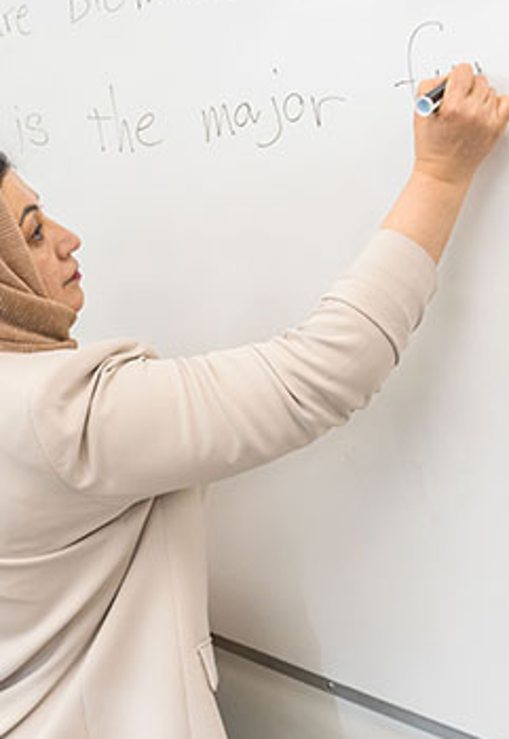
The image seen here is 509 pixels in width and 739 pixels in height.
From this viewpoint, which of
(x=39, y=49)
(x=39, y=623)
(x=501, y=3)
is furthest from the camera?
(x=39, y=49)

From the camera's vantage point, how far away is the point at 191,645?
3.75 feet

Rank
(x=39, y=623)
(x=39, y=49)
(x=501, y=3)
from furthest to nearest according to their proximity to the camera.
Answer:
(x=39, y=49), (x=39, y=623), (x=501, y=3)

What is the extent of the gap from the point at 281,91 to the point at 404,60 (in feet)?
0.49

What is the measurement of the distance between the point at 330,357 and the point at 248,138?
0.31 m

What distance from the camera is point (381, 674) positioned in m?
1.18

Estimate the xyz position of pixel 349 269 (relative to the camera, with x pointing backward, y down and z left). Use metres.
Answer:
(-1.02, -0.09, -0.09)

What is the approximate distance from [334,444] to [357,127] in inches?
12.9

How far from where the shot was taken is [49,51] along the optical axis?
135 cm

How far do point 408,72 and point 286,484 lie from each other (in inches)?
18.3

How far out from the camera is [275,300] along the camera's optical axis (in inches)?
46.9

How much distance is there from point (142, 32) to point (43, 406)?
1.60 ft

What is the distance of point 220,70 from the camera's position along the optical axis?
117 cm

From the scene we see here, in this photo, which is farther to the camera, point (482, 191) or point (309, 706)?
point (309, 706)

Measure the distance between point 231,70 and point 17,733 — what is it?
0.72 meters

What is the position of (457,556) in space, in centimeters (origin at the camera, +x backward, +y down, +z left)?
(-108, 18, -19)

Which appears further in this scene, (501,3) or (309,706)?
(309,706)

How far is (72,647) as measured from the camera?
3.71ft

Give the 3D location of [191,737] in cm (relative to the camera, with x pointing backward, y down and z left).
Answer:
(-114, 37, 6)

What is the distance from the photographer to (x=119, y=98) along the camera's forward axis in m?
1.29

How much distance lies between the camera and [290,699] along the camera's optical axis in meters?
1.30

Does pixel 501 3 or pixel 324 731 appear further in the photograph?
pixel 324 731

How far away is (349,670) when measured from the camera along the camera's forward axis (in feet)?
3.96
